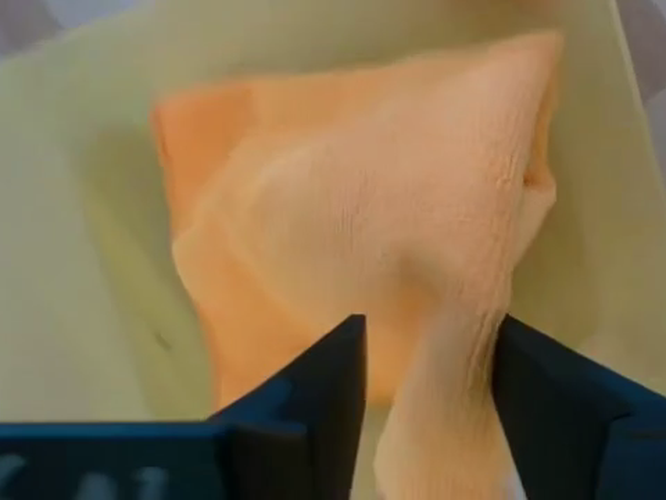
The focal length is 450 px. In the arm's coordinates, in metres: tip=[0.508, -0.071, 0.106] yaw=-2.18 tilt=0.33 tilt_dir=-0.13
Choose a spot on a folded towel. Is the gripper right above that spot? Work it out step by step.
Folded towel: at (365, 238)
Where the gripper would land: (439, 283)
Error right in the image ≈ -0.020 m
Error up in the image ≈ 0.022 m
Image right, in the arm's axes = (cos(yaw), sin(yaw)) = (cos(-2.18), sin(-2.18)) = (-0.572, -0.820)
Image up, in the arm's axes = (-sin(yaw), cos(yaw)) = (0.820, -0.572)
Move = error right * image right + error up * image up = -0.020 * (-0.572, -0.820) + 0.022 * (0.820, -0.572) = (0.029, 0.004) m
Goal = tip + move = (0.508, -0.071) + (0.029, 0.004) = (0.537, -0.067) m
Distance to move = sqrt(0.029^2 + 0.004^2) = 0.029 m
Lined up (within 0.02 m)? 0.029 >= 0.02, so no
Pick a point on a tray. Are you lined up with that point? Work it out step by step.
Tray: at (46, 209)
Where the gripper would land: (439, 283)
Error right in the image ≈ -0.203 m
Error up in the image ≈ 0.038 m
Image right, in the arm's axes = (cos(yaw), sin(yaw)) = (cos(-2.18), sin(-2.18)) = (-0.572, -0.820)
Image up, in the arm's axes = (-sin(yaw), cos(yaw)) = (0.820, -0.572)
Move = error right * image right + error up * image up = -0.203 * (-0.572, -0.820) + 0.038 * (0.820, -0.572) = (0.147, 0.145) m
Goal = tip + move = (0.508, -0.071) + (0.147, 0.145) = (0.655, 0.074) m
Distance to move = sqrt(0.147^2 + 0.145^2) = 0.206 m
Lined up (within 0.02 m)? 0.206 >= 0.02, so no
